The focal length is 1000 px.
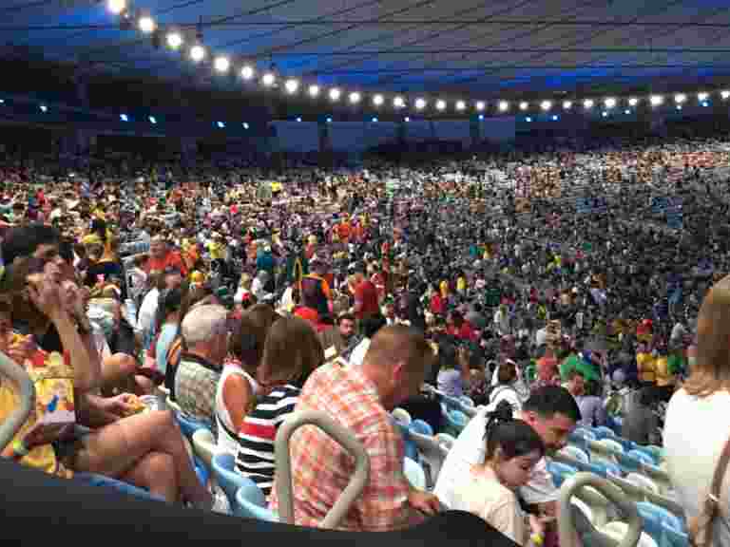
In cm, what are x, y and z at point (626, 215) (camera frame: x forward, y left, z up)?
(3183, -838, 187)

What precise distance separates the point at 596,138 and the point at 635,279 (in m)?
30.9

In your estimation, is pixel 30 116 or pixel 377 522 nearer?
pixel 377 522

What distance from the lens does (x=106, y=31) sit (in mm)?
29746

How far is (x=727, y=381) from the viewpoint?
1908 millimetres

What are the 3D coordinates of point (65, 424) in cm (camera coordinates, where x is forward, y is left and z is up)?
(257, 77, -39)

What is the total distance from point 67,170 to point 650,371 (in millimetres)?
23187

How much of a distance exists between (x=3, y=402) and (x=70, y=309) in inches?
37.0

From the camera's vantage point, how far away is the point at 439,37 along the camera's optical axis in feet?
103

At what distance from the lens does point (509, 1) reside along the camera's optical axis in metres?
27.1

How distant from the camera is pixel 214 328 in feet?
15.2

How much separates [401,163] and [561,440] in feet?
148

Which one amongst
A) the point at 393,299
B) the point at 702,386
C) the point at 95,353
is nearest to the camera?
the point at 702,386

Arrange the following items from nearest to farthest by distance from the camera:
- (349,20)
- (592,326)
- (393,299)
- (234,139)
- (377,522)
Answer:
(377,522)
(393,299)
(592,326)
(349,20)
(234,139)

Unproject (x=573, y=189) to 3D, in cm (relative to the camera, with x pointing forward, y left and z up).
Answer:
(3687, -773, 312)

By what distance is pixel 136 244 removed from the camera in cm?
1355

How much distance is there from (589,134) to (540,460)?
50860 millimetres

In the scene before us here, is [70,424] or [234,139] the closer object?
[70,424]

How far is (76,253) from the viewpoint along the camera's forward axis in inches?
360

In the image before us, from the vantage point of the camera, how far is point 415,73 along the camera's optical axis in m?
38.4

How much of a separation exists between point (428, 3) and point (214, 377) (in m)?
23.6

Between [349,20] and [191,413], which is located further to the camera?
[349,20]

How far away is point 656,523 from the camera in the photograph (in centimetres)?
374
